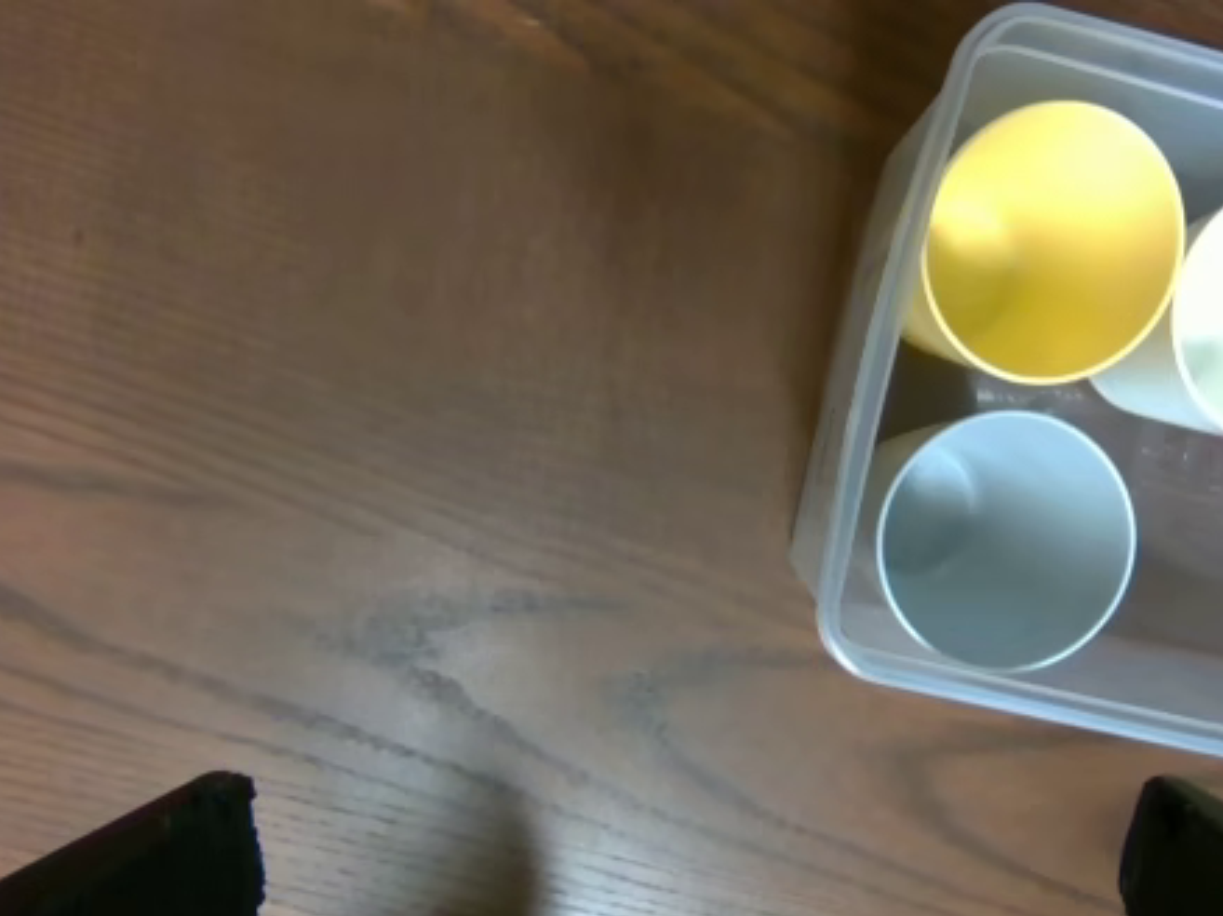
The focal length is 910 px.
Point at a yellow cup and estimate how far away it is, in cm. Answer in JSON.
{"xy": [1054, 224], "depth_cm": 29.6}
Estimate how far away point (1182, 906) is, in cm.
8.0
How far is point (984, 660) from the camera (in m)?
0.258
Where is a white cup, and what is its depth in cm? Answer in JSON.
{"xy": [998, 529], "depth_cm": 32.5}
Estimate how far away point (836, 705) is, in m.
0.353
